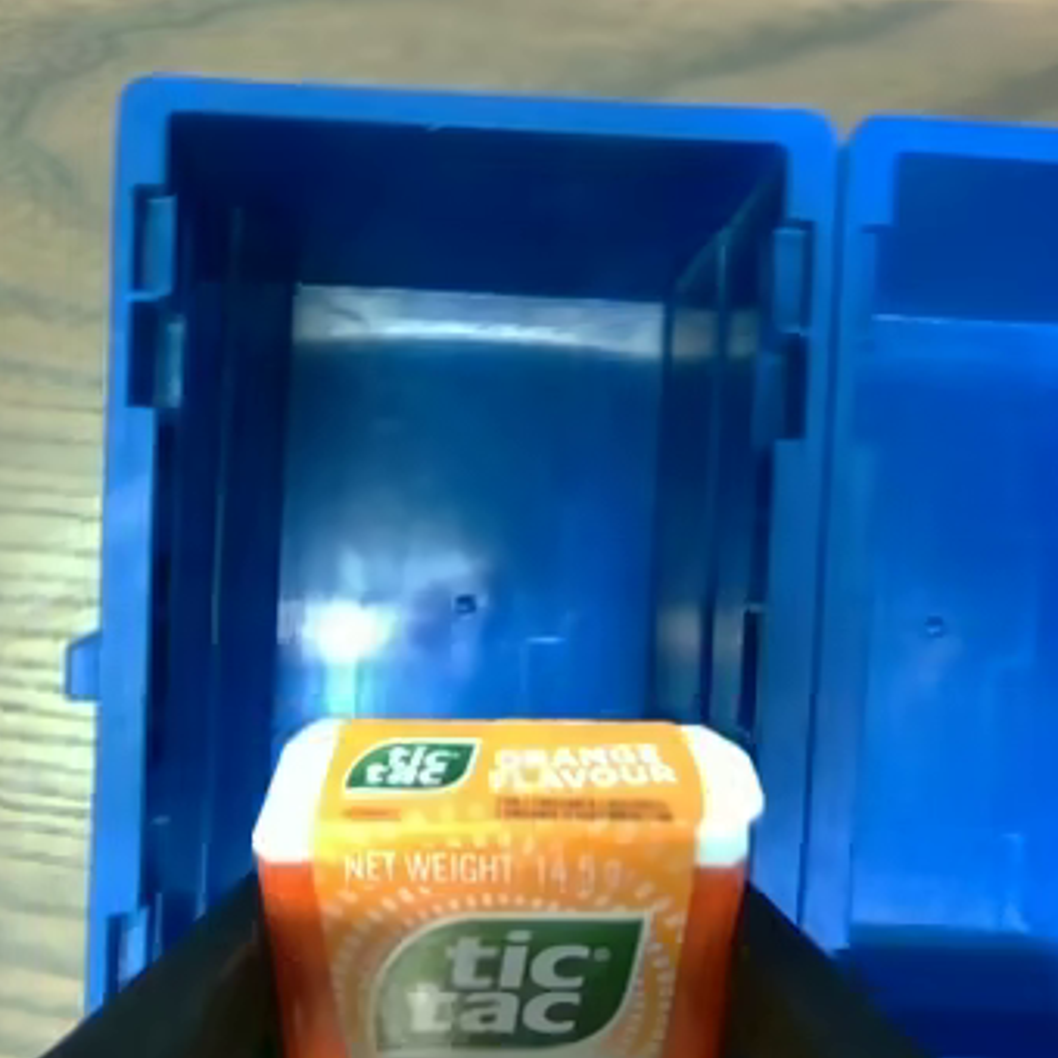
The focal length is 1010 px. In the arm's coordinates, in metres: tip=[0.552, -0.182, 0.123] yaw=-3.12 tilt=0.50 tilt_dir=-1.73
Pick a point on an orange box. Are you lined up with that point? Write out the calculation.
Orange box: at (508, 813)
Where the gripper would land: (482, 933)
Gap right in the picture ≈ 0.001 m
Gap up in the picture ≈ 0.016 m
Picture right, in the arm's axes = (cos(yaw), sin(yaw)) = (cos(-3.12), sin(-3.12)) = (-1.000, -0.022)
Picture up, in the arm's axes = (-sin(yaw), cos(yaw)) = (0.022, -1.000)
Move = gap right × picture right + gap up × picture up = 0.001 × (-1.000, -0.022) + 0.016 × (0.022, -1.000) = (-0.001, -0.016) m
Target = tip + move = (0.552, -0.182) + (-0.001, -0.016) = (0.551, -0.198) m
Length of the move = √((-0.001)² + (-0.016)²) = 0.016 m
Lined up (within 0.02 m)? 0.016 < 0.02, so yes
